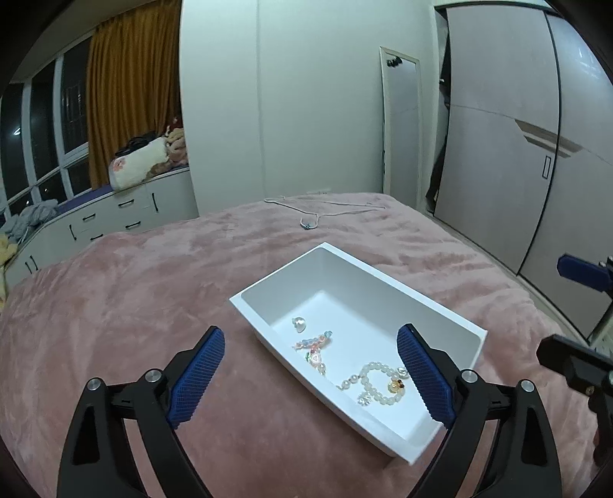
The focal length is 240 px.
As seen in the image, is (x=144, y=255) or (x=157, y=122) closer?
(x=144, y=255)

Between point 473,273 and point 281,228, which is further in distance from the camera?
point 281,228

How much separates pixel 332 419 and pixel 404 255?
0.381 meters

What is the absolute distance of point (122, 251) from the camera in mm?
526

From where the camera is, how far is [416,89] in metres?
1.218

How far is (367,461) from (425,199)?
1982 mm

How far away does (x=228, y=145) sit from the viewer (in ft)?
3.370

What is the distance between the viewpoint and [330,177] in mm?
1395

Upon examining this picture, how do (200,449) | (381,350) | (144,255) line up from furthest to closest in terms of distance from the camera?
(144,255), (381,350), (200,449)

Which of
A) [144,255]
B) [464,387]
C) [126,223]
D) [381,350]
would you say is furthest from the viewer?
[126,223]

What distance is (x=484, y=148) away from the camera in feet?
3.659

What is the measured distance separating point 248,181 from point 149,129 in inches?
46.92

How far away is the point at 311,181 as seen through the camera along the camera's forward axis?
1.366m

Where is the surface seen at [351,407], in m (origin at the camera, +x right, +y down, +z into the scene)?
(0.039, 0.129, 0.183)

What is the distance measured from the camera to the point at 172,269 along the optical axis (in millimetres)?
473

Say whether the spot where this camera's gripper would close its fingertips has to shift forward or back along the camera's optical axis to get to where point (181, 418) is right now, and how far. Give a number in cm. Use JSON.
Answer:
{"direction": "back", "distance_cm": 7.2}

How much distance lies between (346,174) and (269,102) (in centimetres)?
67.0

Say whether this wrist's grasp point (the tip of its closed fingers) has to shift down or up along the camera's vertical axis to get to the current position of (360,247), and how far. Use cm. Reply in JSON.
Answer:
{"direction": "up", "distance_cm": 7.3}

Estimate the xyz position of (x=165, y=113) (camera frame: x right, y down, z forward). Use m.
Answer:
(-1.076, -1.132, 1.250)

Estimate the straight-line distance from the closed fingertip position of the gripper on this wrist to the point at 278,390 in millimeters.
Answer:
208

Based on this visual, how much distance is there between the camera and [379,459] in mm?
199

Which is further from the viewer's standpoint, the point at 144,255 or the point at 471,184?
the point at 471,184

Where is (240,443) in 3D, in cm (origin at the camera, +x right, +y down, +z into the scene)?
(-8.3, 21.7, 21.6)

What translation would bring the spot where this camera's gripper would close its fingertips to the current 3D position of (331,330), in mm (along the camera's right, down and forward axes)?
(37, 73, 240)

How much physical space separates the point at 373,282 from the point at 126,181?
1.555m

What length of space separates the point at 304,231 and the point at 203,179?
802 mm

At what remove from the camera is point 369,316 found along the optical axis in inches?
14.40
